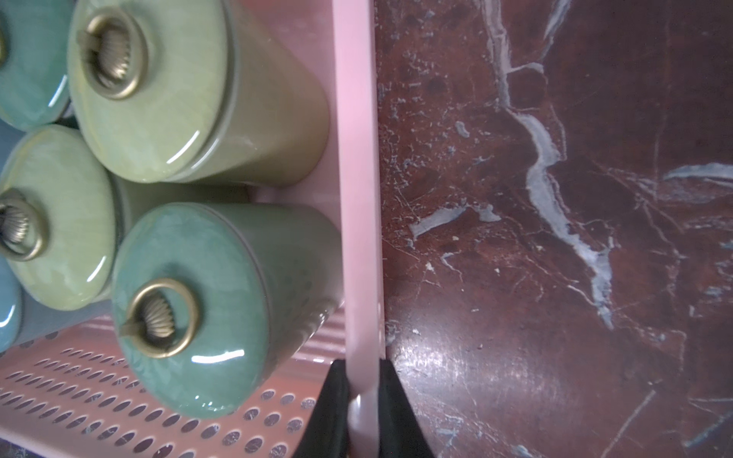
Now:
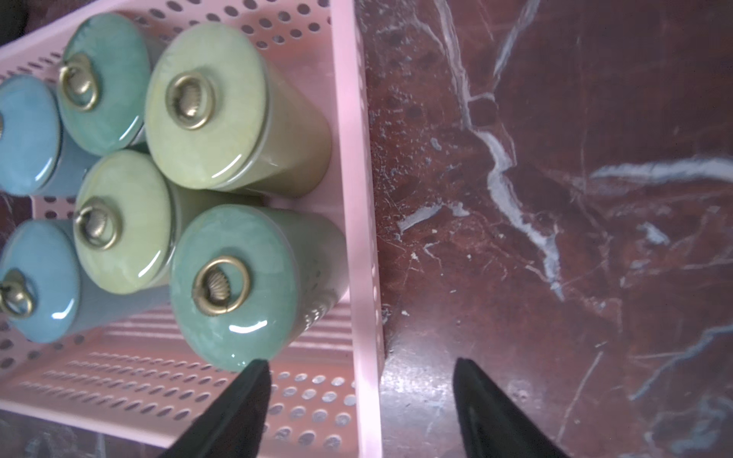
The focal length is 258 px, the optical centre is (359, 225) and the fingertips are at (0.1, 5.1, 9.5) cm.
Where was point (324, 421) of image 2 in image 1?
out of view
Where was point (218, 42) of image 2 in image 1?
out of view
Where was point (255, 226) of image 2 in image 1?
[213, 236]
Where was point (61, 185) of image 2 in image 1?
out of view
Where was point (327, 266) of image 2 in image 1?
[322, 273]
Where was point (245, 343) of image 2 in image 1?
[210, 380]
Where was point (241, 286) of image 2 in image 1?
[186, 321]
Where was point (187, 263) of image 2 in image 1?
[127, 282]
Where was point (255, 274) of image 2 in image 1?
[207, 304]
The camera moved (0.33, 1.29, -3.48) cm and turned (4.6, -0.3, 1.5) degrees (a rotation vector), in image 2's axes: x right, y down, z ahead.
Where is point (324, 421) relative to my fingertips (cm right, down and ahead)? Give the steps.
Match in image 1: out of view, so can't triangulate
Depth by eye: about 14.9 cm
Right of the camera: about -2.0 cm
Down from the camera: about 10.6 cm
From the fingertips = (right, down, depth) - fingertips = (-2.0, 10.6, 14.9) - (0.1, 5.1, 9.5) = (-2.1, 5.5, 5.4) cm
Between the fingers? no
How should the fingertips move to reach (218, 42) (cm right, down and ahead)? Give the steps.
Match in image 1: out of view, so can't triangulate
Depth by eye: about 12.2 cm
Right of the camera: about -6.7 cm
Down from the camera: about -8.1 cm
From the fingertips = (right, down, depth) - fingertips = (-6.7, -8.1, 12.2) - (0.1, 5.1, 9.5) = (-6.8, -13.2, 2.7) cm
Between the fingers? no
